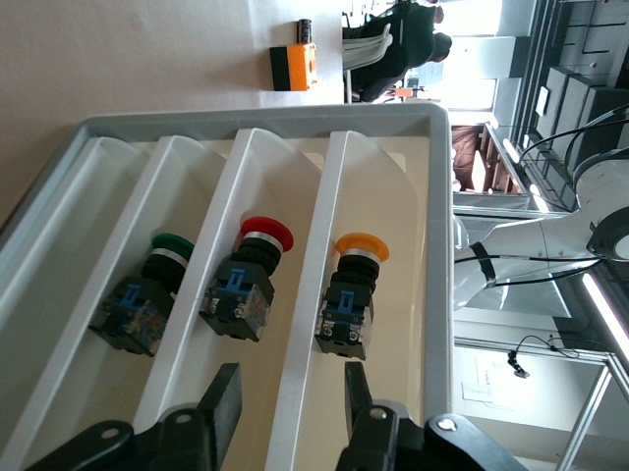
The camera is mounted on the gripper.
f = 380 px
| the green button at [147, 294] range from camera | 9.2 in |
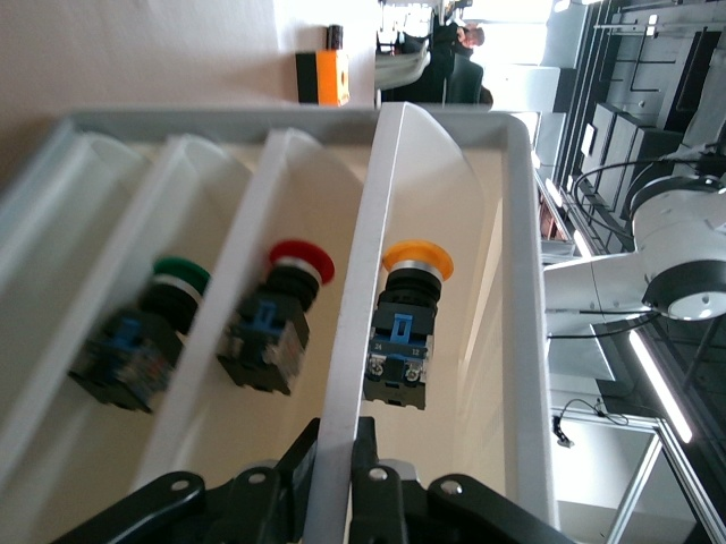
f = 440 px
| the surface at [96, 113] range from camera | 10.6 in |
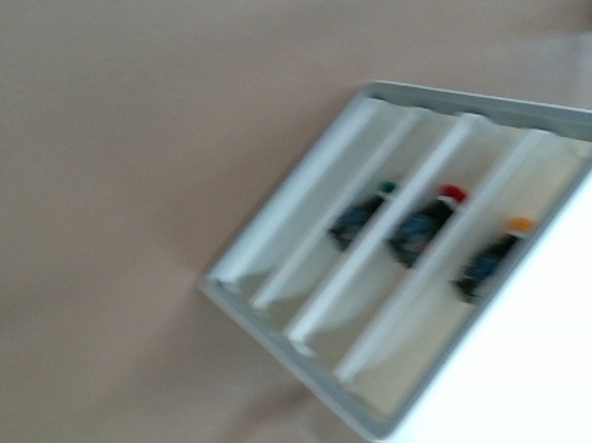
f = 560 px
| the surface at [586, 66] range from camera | 31.6 in |
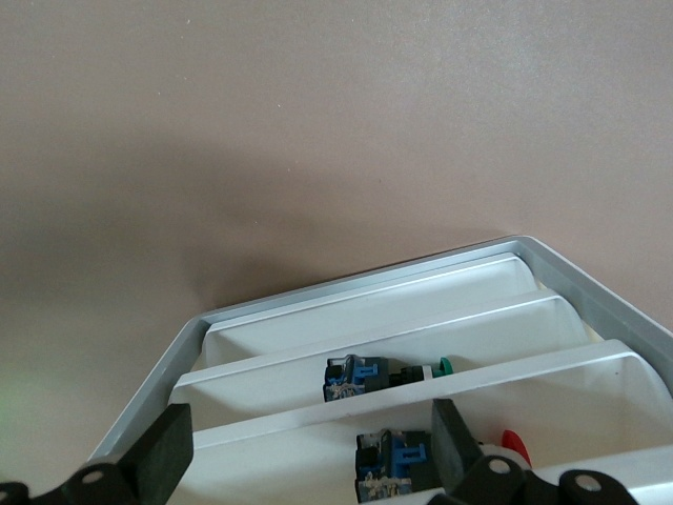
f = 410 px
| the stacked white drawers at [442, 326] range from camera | 9.7 in |
